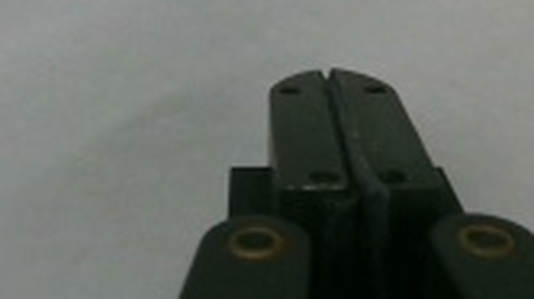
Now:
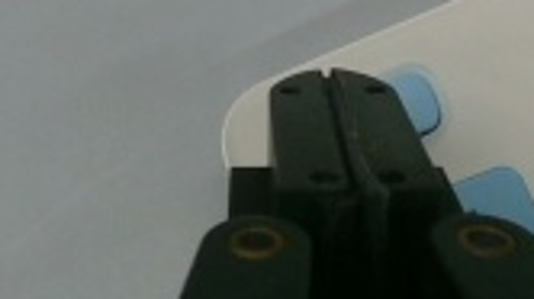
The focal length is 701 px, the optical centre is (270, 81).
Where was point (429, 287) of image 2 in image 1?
on the gripper
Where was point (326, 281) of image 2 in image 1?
on the gripper
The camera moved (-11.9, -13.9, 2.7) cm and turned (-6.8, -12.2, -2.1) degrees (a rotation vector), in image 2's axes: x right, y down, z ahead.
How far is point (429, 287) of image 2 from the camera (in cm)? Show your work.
In image 1: it moves with the camera, so can't triangulate
Depth ≈ 7.3 cm
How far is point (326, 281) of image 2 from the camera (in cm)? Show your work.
In image 1: it moves with the camera, so can't triangulate
Depth ≈ 7.9 cm
